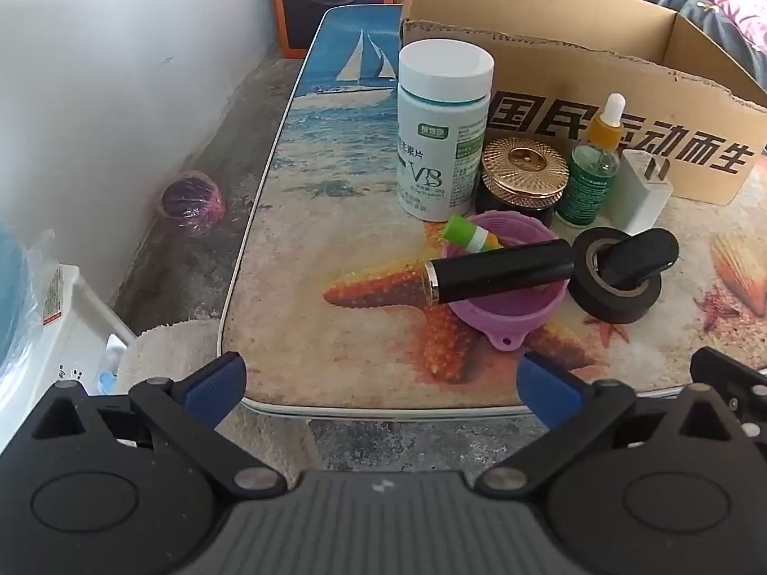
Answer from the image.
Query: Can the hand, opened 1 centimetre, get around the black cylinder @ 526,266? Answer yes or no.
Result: No.
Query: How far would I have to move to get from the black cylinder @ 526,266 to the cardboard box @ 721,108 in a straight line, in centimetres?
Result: 20.6 centimetres.
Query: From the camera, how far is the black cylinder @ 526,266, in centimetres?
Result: 19.5 centimetres.
